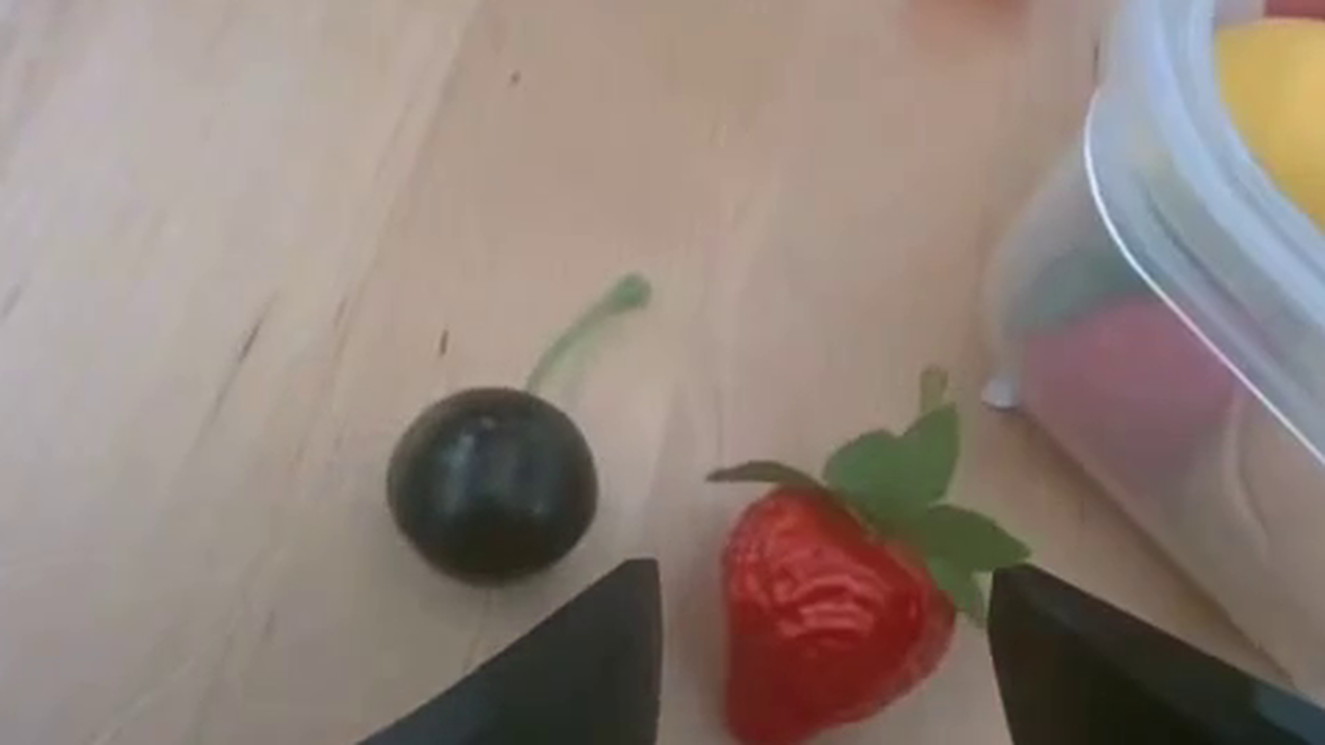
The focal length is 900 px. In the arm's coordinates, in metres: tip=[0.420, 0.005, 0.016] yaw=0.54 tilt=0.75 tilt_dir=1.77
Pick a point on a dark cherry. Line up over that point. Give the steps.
Dark cherry: at (494, 483)
Spot straight below the gripper: (805, 616)
Error right in the picture ≈ -0.038 m
Error up in the picture ≈ 0.014 m
Picture right, in the arm's axes = (cos(yaw), sin(yaw)) = (cos(0.54), sin(0.54)) = (0.858, 0.514)
Picture up, in the arm's axes = (-sin(yaw), cos(yaw)) = (-0.514, 0.858)
Move = error right × picture right + error up × picture up = -0.038 × (0.858, 0.514) + 0.014 × (-0.514, 0.858) = (-0.040, -0.008) m
Target = tip + move = (0.420, 0.005) + (-0.040, -0.008) = (0.380, -0.003) m
Distance to move = √((-0.040)² + (-0.008)²) = 0.041 m
Already lined up (within 0.02 m)? 0.041 ≥ 0.02, so no
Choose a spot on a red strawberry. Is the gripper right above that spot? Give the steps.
Red strawberry: at (824, 605)
Spot straight below the gripper: (805, 616)
Error right in the picture ≈ 0.002 m
Error up in the picture ≈ 0.002 m
Picture right, in the arm's axes = (cos(yaw), sin(yaw)) = (cos(0.54), sin(0.54)) = (0.858, 0.514)
Picture up, in the arm's axes = (-sin(yaw), cos(yaw)) = (-0.514, 0.858)
Move = error right × picture right + error up × picture up = 0.002 × (0.858, 0.514) + 0.002 × (-0.514, 0.858) = (0.001, 0.003) m
Target = tip + move = (0.420, 0.005) + (0.001, 0.003) = (0.421, 0.008) m
Distance to move = √(0.001² + 0.003²) = 0.003 m
Lined up (within 0.02 m)? 0.003 < 0.02, so yes
